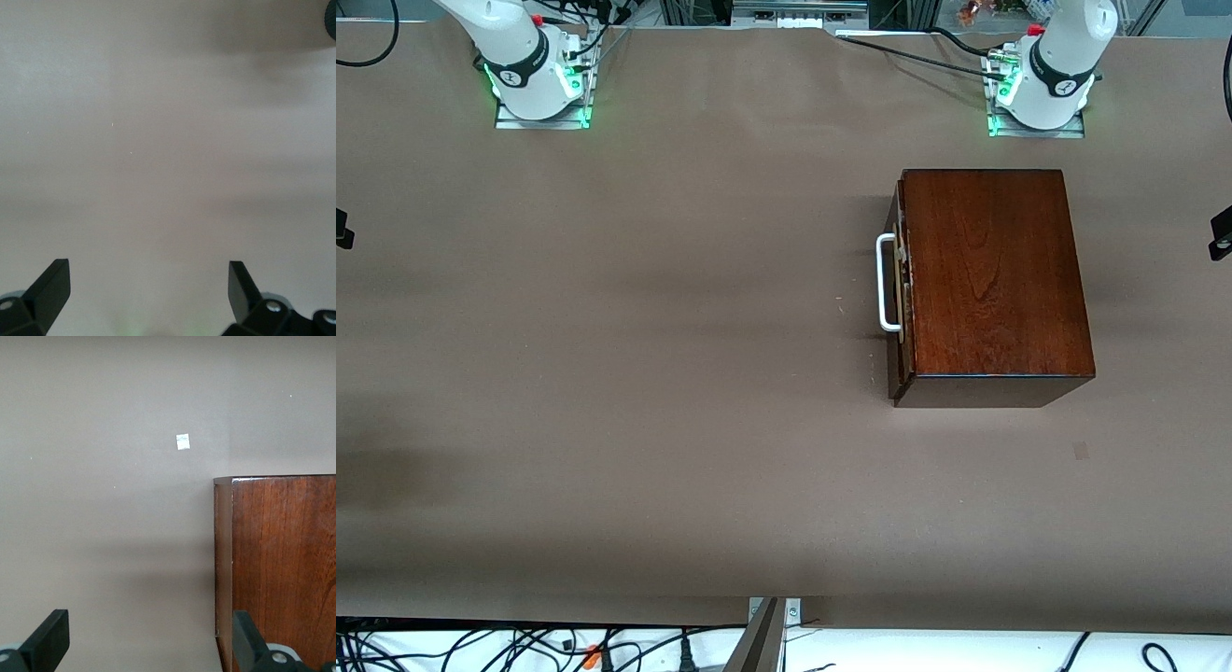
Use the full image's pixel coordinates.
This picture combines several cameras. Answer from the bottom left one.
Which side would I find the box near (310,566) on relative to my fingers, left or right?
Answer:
right
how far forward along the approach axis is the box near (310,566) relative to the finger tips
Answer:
197 millimetres
